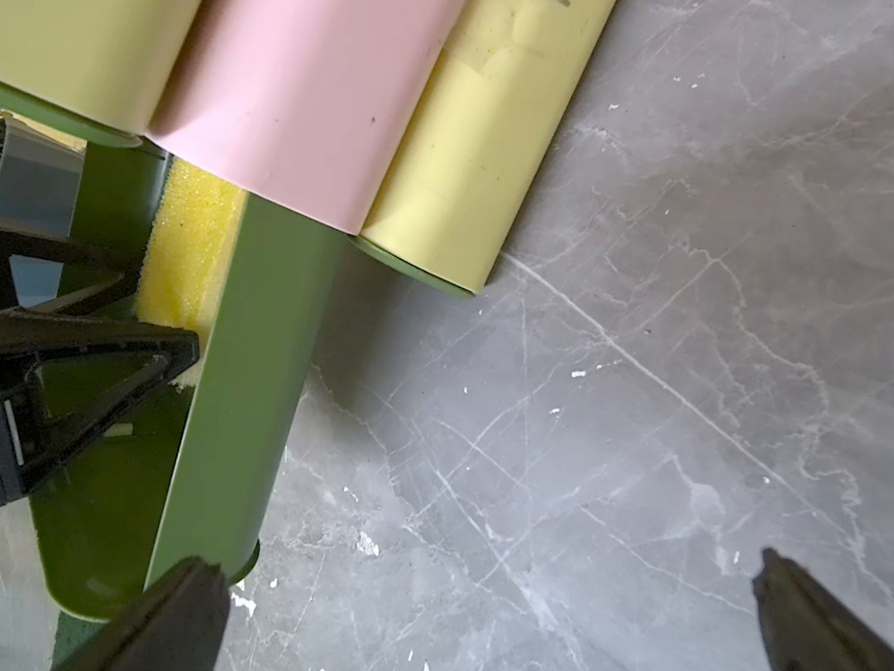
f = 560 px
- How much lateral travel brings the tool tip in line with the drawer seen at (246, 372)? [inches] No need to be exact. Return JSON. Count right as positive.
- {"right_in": -3}
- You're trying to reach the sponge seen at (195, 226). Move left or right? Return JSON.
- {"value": "left"}
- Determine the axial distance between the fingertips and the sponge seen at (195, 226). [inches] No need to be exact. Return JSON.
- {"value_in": 7}
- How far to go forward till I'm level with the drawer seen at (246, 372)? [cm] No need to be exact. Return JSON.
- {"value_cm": 8}
